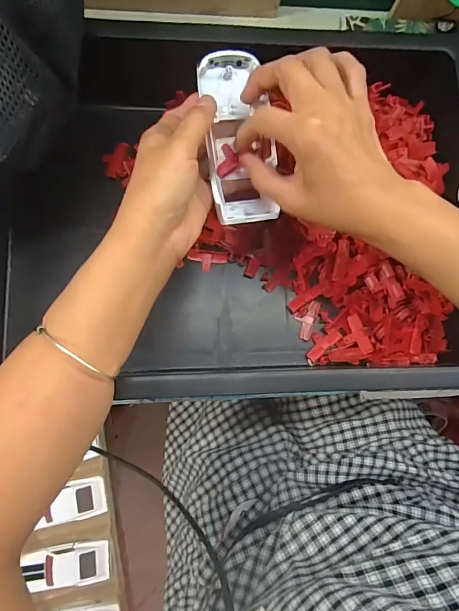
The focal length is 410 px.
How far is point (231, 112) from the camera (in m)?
0.320
